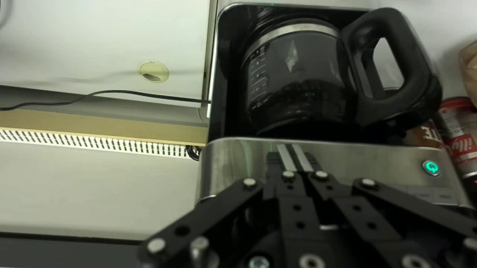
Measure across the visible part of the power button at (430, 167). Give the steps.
Physical span ~ 1.3 cm
Edges: (422, 163), (440, 172)
Apparent span = sqrt((440 - 422)**2 + (172 - 163)**2) = 20 px
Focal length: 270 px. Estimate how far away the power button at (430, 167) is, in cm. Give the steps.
Depth = focal length * physical span / apparent span = 270 * 1.3 / 20 = 17.6 cm
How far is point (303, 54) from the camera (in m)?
0.283
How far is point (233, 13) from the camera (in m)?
0.318
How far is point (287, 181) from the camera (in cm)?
12.6
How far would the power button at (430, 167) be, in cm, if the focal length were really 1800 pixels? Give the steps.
Depth = focal length * physical span / apparent span = 1800 * 1.3 / 20 = 117.0 cm
